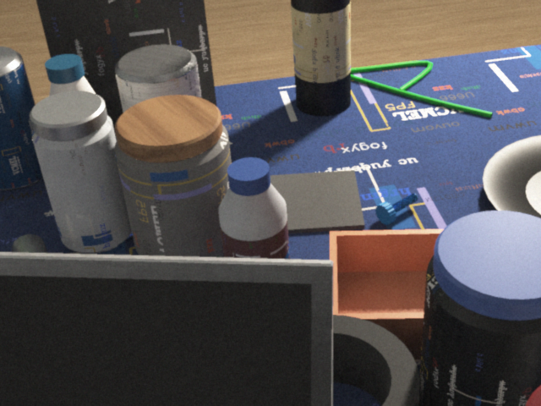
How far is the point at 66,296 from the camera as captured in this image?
1.163 feet

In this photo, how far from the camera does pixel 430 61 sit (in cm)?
92.4

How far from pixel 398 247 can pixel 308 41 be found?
0.898 ft

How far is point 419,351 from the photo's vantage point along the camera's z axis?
0.545 m

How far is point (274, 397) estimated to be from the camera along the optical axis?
1.144 feet

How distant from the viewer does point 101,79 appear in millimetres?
798

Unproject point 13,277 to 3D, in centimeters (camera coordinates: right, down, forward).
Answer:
(-11.5, 3.3, 35.7)

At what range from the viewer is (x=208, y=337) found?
348mm

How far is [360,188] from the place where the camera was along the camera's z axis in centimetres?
72.4

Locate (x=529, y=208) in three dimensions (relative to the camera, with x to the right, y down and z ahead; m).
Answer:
(0.224, 0.005, 0.671)

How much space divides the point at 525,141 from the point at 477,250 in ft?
1.139

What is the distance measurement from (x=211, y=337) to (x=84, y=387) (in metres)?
0.065

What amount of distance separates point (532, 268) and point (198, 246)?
0.951 feet

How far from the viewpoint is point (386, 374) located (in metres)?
0.493

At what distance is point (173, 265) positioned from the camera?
34.6cm

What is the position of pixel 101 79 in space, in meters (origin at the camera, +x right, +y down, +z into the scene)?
(-0.170, -0.124, 0.797)
